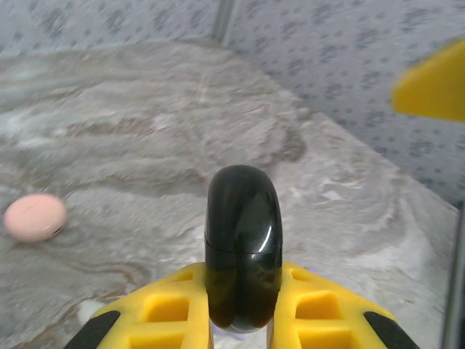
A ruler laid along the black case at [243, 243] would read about 1.7 inches.
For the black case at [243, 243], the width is 0.8 inches.
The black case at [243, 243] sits 2.6 inches from the camera.
